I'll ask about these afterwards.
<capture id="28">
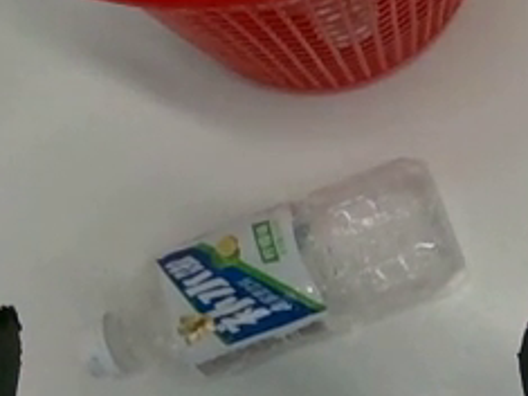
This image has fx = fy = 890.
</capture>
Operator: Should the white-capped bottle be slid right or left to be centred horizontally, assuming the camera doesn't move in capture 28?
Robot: left
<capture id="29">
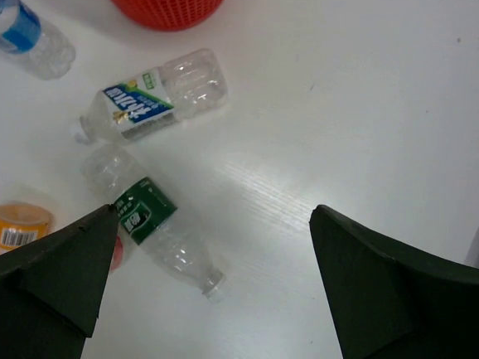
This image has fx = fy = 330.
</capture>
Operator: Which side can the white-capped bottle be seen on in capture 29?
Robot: left
